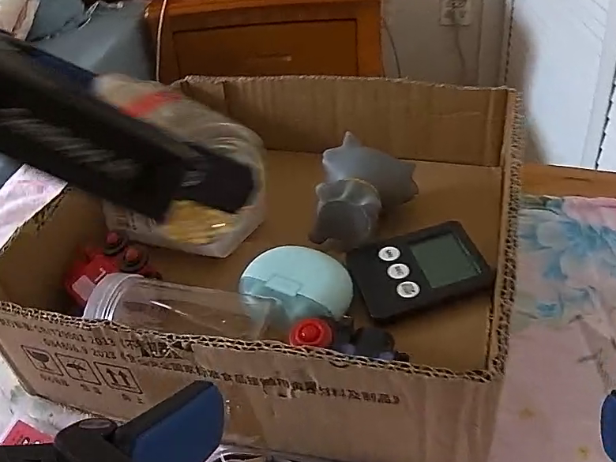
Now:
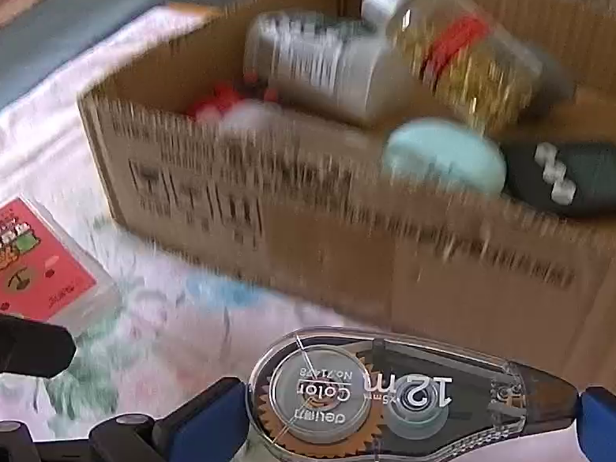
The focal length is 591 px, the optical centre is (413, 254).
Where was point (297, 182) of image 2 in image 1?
[153, 355]
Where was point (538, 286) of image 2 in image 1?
[372, 408]
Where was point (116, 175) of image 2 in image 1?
[15, 357]
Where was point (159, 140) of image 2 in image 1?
[39, 331]
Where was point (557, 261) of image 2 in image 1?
[379, 388]
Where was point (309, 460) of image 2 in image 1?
out of view
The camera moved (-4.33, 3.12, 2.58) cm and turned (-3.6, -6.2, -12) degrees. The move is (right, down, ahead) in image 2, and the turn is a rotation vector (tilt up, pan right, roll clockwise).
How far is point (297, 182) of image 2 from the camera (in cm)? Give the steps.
In image 1: (153, 355)
Lens distortion: too large to triangulate
Depth by eye ≈ 20.2 cm
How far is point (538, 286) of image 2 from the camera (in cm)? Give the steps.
In image 1: (372, 408)
Lens distortion: small
Corrected for the turn = (372, 408) rotated by (3.6, 6.2, 12) degrees = (409, 364)
Shift in x = 409 - 538 = -129 px
Pixels from centre = 409 - 413 = -4 px
Depth = (focal length × move right - pixels from centre × move ahead) / shift = (591 × (-4.33) - (-4) × 2.58) / (-129) = (-2559.03 - (-10.32)) / (-129) = -2548.71 / (-129) = 19.8 cm
